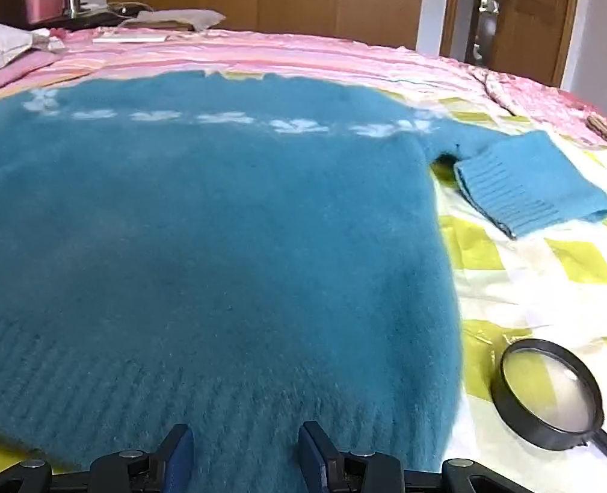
Q1. Out of pixel column 507, row 433 and pixel column 468, row 373, which is closer in?
A1. pixel column 507, row 433

Q2. Please compute the straight-line distance between pixel column 34, row 238 and pixel column 468, row 373. In centimeters, please. No need to be exact.
A2. 25

Q3. does the camera sit more than 14 cm from pixel column 212, row 322
A3. yes

Q4. If I'm looking through this camera, how far away is pixel column 130, row 44 (centimeters)? No need to be exact.
A4. 106

